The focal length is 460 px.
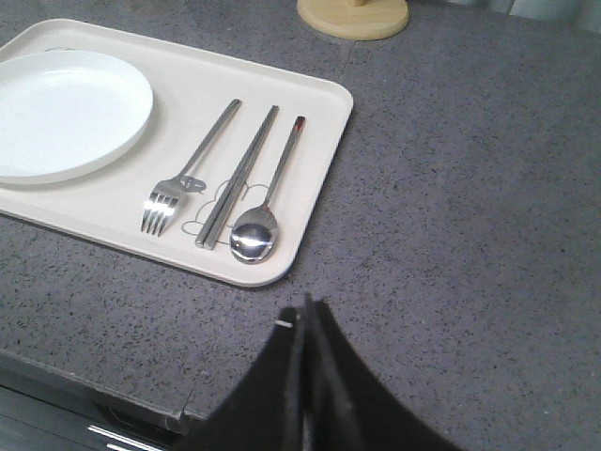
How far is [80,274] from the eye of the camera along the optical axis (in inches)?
13.53

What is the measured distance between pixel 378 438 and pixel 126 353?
0.924 feet

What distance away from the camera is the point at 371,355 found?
317 mm

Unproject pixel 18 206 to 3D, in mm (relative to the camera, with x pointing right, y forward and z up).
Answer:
(-227, 379, 7)

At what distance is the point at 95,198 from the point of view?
0.388 m

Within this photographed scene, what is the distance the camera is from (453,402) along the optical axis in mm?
300

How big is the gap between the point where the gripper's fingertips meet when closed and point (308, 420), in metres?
0.022

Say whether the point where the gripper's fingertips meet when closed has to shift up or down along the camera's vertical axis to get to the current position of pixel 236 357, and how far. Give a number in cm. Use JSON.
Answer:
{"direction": "down", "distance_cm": 6.4}

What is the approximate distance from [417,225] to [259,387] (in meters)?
0.335

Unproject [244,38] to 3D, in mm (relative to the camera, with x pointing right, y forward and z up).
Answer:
(-65, 567, 214)

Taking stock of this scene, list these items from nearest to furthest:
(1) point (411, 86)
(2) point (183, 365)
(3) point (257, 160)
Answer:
(2) point (183, 365) → (3) point (257, 160) → (1) point (411, 86)

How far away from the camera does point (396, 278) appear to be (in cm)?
35.8

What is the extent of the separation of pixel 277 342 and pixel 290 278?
0.261 m

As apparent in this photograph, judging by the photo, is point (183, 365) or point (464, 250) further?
point (464, 250)

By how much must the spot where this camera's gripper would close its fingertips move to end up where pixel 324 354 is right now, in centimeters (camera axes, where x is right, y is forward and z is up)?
(0.2, -2.9, 0.6)

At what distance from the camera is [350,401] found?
0.237 feet

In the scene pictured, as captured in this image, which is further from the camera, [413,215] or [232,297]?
[413,215]

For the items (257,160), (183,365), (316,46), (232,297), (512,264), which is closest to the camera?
(183,365)

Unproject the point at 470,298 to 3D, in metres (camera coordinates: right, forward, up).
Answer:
(0.130, 0.350, -0.063)

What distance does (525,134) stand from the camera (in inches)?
18.91

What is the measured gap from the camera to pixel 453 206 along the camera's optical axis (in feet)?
1.343

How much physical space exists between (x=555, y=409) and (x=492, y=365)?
0.044 metres

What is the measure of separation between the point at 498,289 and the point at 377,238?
0.099m

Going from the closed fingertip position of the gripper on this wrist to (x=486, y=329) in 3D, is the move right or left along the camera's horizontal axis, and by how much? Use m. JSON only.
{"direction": "right", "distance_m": 0.133}

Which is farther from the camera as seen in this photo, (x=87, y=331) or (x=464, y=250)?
(x=464, y=250)

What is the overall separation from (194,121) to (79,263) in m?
0.181

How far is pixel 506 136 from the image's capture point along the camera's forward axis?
1.566 ft
